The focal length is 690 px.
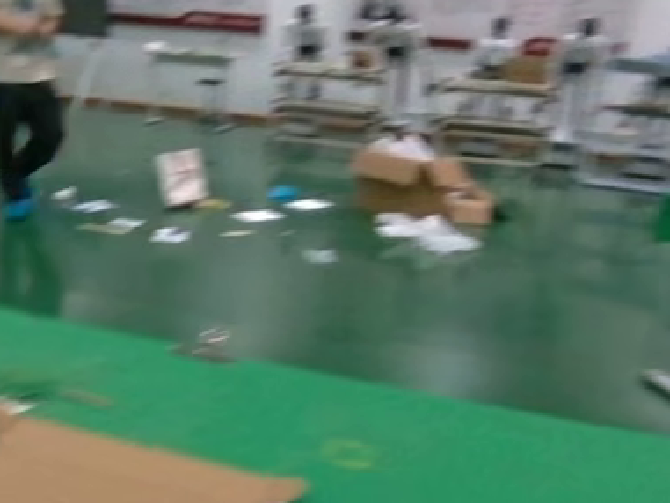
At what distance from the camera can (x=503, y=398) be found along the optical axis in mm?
2487

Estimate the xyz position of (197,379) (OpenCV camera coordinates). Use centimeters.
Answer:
(-14.8, 13.7, 73.3)

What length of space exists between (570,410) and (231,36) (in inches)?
215.67

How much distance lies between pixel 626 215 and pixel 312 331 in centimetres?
308.3

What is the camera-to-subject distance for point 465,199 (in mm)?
4543

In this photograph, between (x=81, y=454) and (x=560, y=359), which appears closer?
(x=81, y=454)

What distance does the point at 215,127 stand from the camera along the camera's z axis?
6656 millimetres

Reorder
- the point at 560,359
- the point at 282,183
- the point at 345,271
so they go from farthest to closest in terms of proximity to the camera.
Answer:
the point at 282,183, the point at 345,271, the point at 560,359

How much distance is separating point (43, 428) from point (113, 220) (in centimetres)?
338.8

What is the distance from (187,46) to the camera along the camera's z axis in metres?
6.925

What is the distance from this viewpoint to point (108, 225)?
12.340 feet

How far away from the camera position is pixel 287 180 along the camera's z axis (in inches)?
197.86

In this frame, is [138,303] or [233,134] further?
[233,134]

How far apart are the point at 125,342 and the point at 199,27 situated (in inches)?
259.62

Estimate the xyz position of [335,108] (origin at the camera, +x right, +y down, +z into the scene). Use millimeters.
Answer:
(-11, -1253, 6053)

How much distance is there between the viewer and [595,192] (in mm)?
5549

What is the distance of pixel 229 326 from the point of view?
2.781 m

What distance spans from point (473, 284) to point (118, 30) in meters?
5.165

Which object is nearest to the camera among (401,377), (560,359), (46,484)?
(46,484)

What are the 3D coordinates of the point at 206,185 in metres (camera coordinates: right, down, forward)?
(-0.893, -0.457, 4.716)

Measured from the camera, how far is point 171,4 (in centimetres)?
682.8

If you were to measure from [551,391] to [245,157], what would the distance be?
360.9cm

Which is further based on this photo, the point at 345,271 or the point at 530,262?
the point at 530,262
